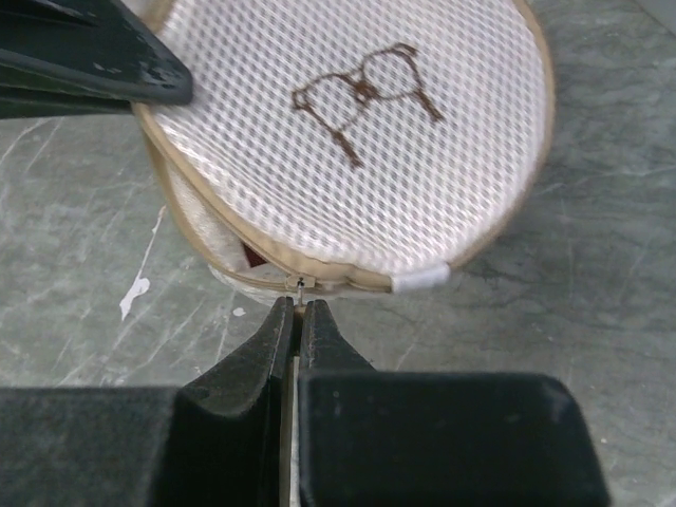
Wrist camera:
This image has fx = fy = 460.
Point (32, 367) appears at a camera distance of 32.6cm.
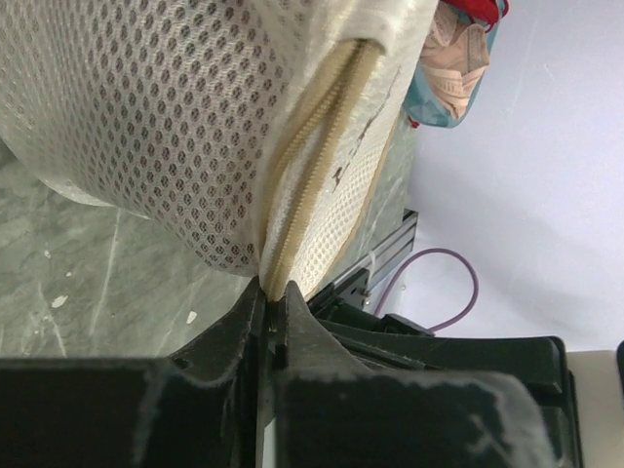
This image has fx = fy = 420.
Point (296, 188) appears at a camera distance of 11.7cm.
